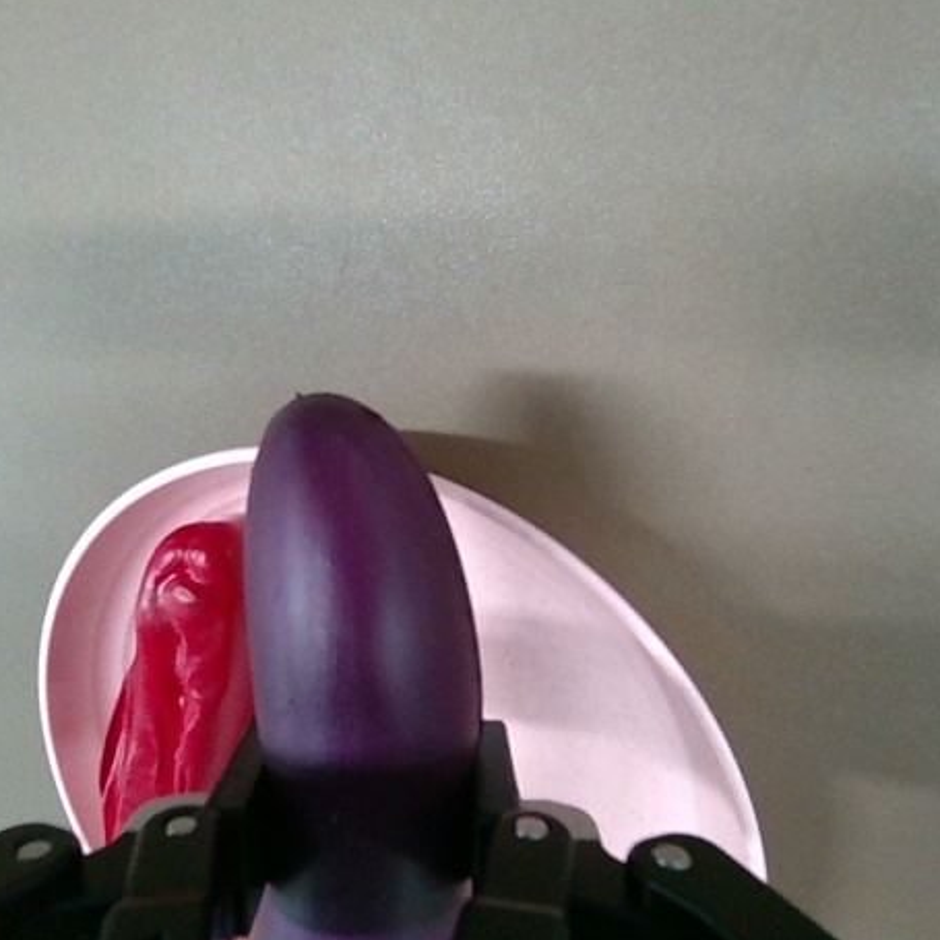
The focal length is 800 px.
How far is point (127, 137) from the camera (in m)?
0.195
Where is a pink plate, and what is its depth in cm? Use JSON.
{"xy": [618, 740], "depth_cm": 18.4}
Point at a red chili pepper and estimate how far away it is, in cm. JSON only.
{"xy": [182, 711], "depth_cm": 19.8}
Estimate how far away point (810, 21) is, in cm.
13.8
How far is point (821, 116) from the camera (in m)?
0.142
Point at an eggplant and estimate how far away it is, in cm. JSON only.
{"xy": [358, 598], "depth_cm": 11.7}
